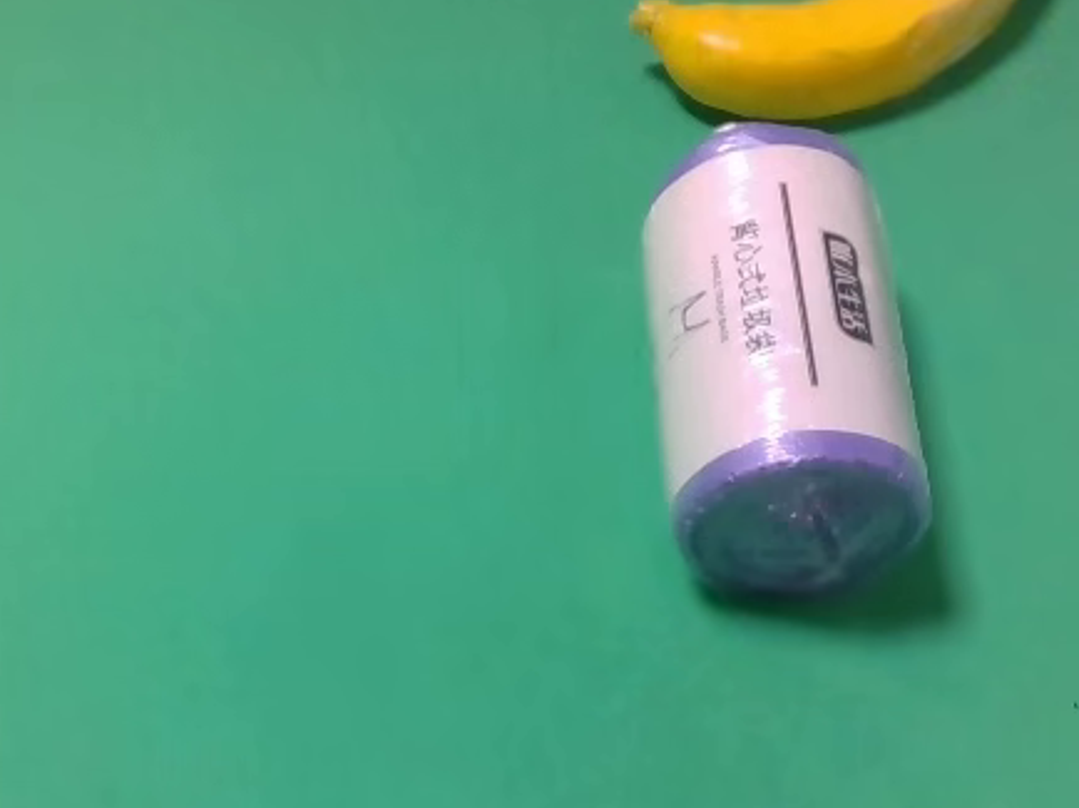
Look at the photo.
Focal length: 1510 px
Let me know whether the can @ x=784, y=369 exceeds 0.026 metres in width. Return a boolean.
True
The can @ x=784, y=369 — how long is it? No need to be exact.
I'd put the can @ x=784, y=369 at 13 centimetres.
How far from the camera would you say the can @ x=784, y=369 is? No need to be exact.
I'd estimate 37 centimetres.
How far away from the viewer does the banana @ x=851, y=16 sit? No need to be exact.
The banana @ x=851, y=16 sits about 48 centimetres away.
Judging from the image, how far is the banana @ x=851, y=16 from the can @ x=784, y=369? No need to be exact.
The distance is about 17 centimetres.
